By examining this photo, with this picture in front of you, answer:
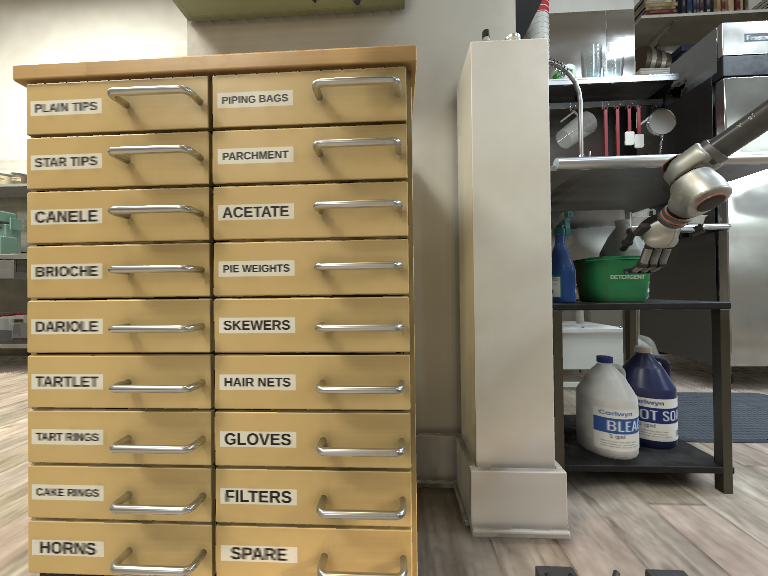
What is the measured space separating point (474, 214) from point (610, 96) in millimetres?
2242

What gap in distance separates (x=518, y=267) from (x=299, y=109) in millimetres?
581

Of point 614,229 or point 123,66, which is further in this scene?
point 614,229

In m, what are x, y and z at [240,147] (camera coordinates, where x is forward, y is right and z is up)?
(0.508, -0.242, 0.237)

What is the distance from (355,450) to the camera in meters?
0.457

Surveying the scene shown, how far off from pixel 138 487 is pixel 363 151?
68.3 centimetres

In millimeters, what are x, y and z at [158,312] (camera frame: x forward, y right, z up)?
(513, -384, -42)

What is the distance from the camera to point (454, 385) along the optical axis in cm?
91.6

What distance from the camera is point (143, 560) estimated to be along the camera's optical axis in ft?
1.677

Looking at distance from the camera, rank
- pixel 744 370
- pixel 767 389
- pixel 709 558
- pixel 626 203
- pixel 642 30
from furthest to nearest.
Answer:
1. pixel 642 30
2. pixel 744 370
3. pixel 767 389
4. pixel 626 203
5. pixel 709 558

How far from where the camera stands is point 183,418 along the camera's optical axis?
1.672 ft

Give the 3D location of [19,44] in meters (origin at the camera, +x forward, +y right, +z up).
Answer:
(2.925, -3.538, 2.363)

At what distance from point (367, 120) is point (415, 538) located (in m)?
0.699

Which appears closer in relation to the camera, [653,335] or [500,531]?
[500,531]

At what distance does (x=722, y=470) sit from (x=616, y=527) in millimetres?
409

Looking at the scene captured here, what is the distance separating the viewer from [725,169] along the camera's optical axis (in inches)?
31.33

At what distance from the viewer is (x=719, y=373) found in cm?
85.5

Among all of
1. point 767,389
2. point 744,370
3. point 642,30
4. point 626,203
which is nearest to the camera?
point 626,203

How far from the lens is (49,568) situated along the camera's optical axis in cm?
51.9

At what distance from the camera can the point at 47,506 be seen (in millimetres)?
520

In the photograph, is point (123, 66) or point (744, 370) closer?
point (123, 66)

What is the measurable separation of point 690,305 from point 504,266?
0.596 meters

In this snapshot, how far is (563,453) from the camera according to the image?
869mm
